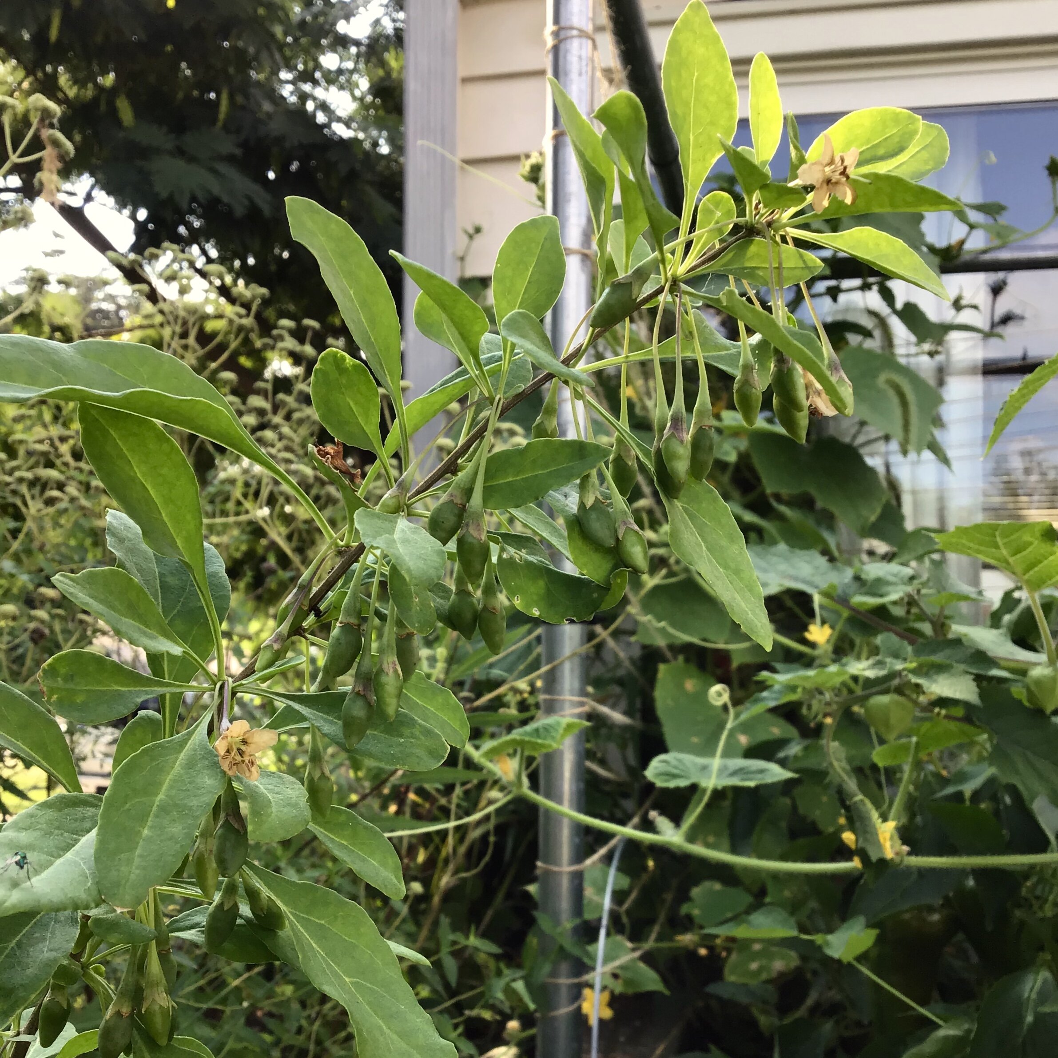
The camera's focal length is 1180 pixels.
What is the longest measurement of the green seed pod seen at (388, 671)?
Around 0.9in.

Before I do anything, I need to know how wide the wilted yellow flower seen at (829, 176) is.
Around 0.5in.

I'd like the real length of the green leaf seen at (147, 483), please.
Around 1.7in.

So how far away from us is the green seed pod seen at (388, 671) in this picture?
Around 8.7in.

